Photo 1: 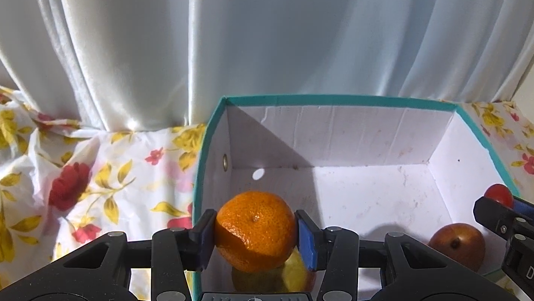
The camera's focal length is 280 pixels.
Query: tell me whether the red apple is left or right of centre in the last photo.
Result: right
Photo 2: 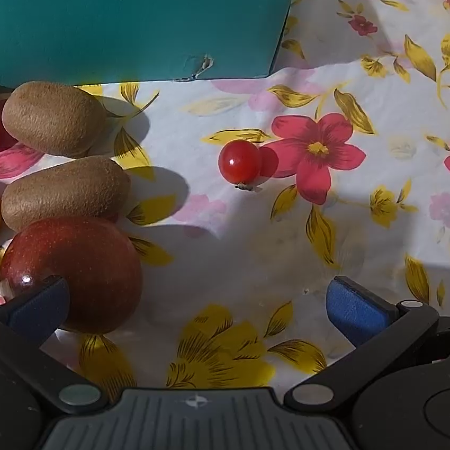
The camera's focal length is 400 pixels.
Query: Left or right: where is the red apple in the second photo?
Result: left
